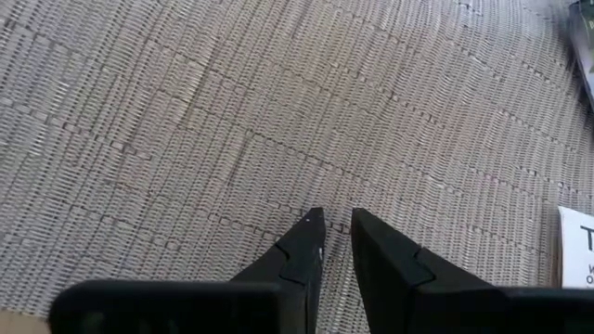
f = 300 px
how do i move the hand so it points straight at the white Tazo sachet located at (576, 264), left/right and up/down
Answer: right: 4.0 inches; down: 0.8 inches
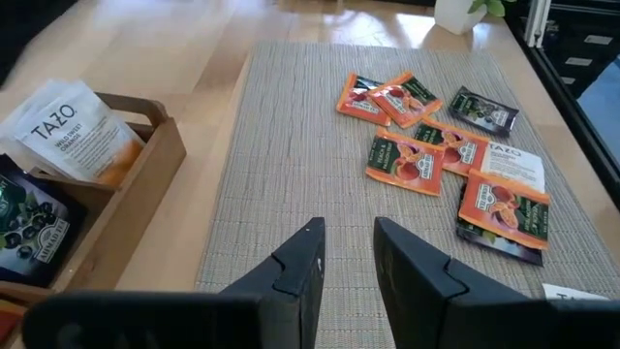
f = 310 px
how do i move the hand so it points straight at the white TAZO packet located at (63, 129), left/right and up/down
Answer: left: 7.7 inches; up: 0.4 inches
